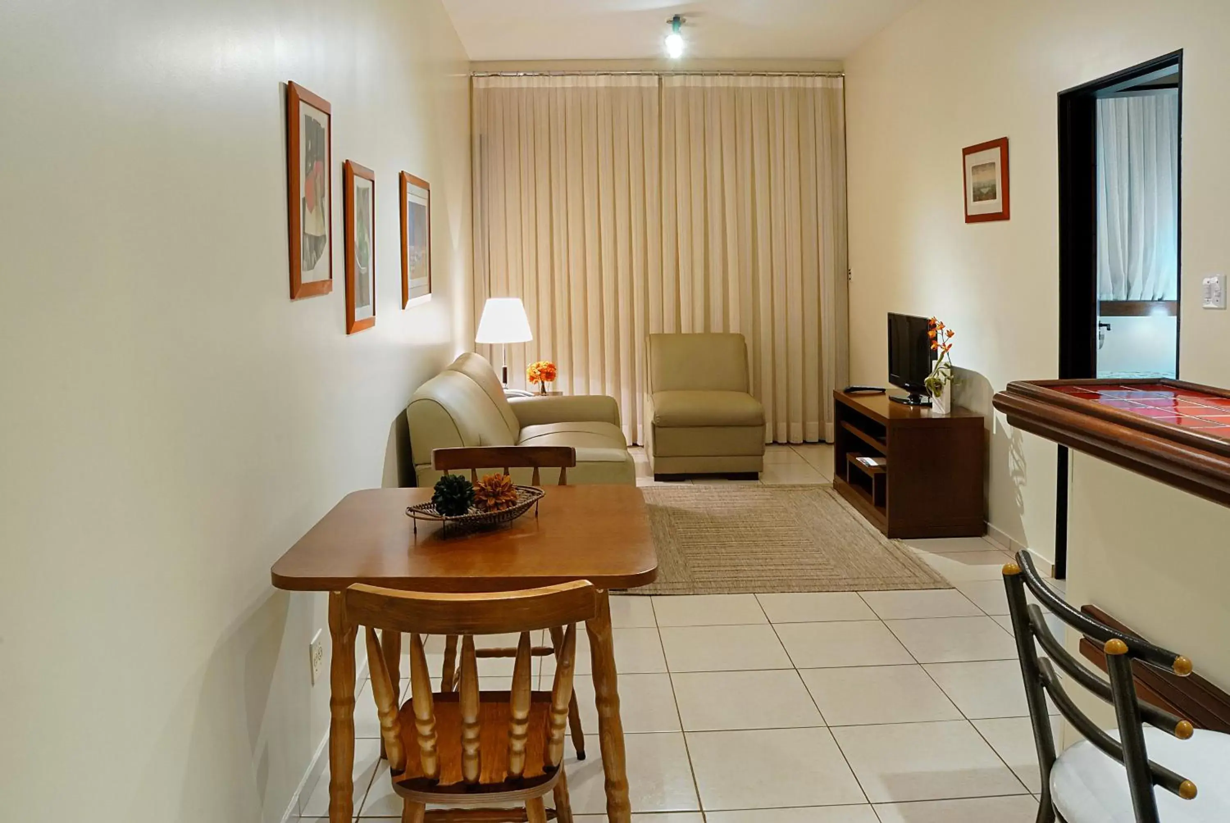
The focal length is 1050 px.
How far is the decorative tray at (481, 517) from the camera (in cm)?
257.2
